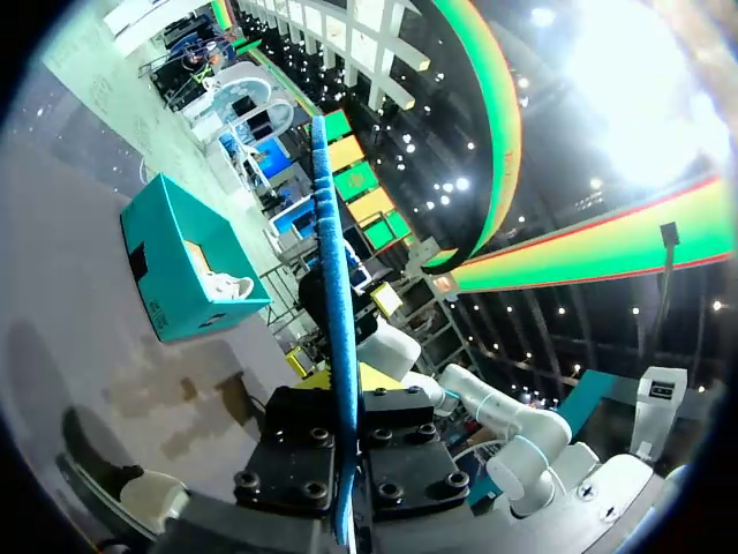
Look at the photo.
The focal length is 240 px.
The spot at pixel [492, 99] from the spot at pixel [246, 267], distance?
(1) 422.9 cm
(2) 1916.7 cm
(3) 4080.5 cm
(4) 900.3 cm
(1)
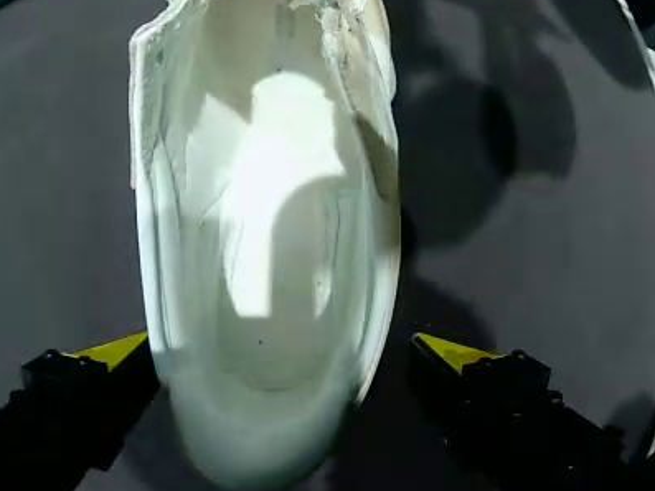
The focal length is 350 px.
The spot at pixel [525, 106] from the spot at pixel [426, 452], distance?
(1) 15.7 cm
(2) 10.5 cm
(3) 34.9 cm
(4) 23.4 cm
(4)
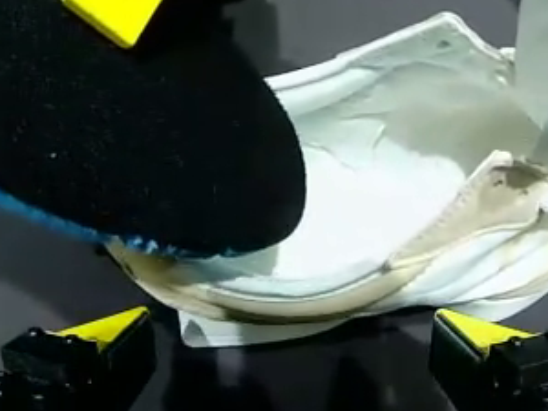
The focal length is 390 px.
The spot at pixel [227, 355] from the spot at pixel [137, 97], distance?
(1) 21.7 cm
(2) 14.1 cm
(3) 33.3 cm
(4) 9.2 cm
(2)
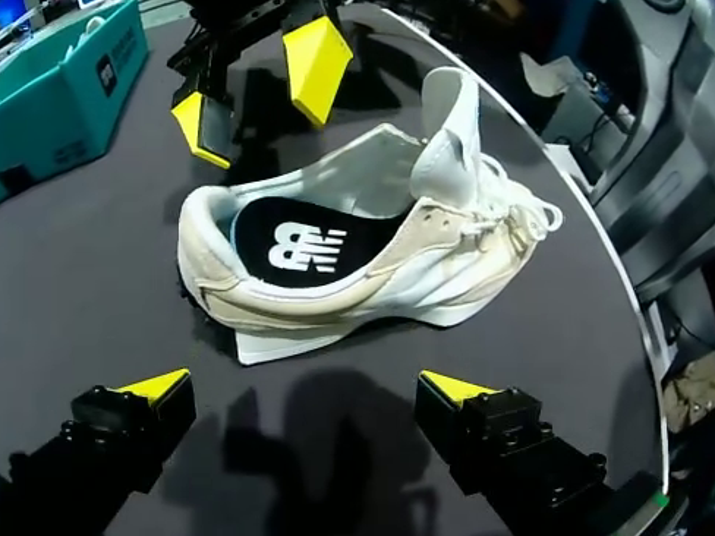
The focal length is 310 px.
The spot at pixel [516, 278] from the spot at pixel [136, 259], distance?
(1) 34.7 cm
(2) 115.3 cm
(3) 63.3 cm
(1)
